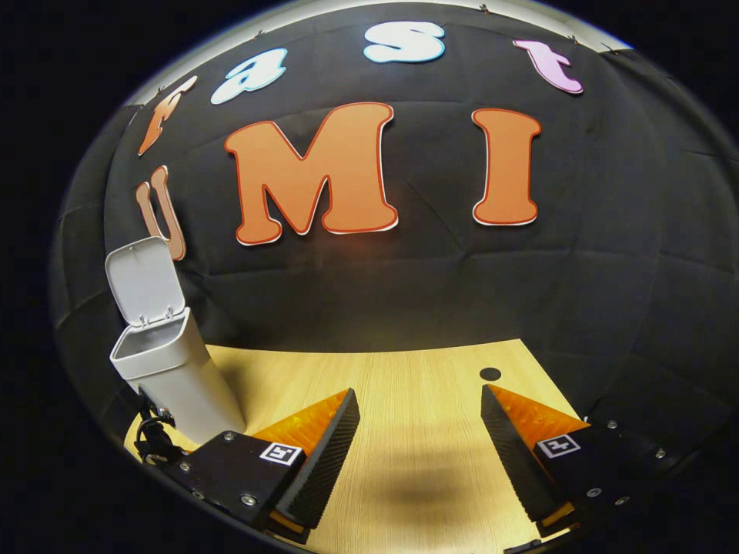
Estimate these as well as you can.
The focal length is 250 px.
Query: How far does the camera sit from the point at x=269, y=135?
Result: ~413 millimeters.
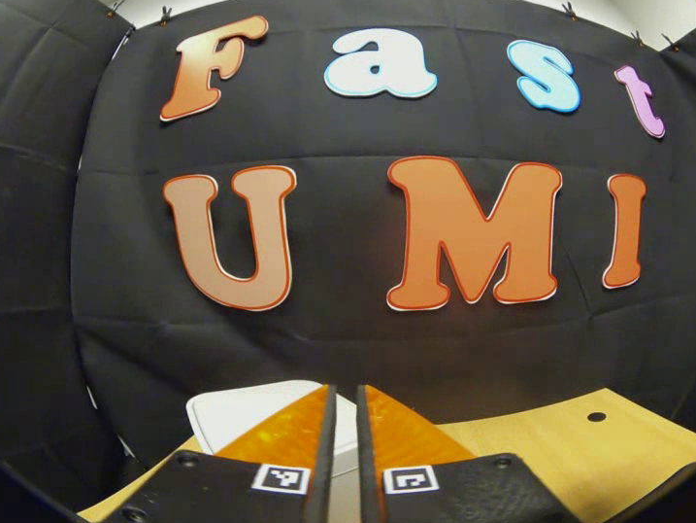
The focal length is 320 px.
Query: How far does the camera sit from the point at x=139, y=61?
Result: ~574 millimeters.
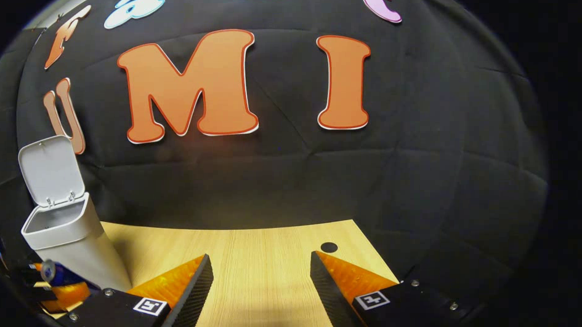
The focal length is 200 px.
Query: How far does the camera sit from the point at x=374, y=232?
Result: ~775 millimeters.
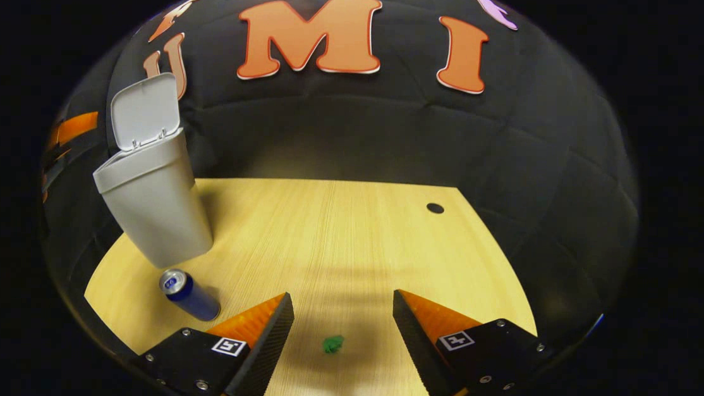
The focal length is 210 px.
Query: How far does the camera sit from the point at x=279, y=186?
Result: ~626 millimeters.
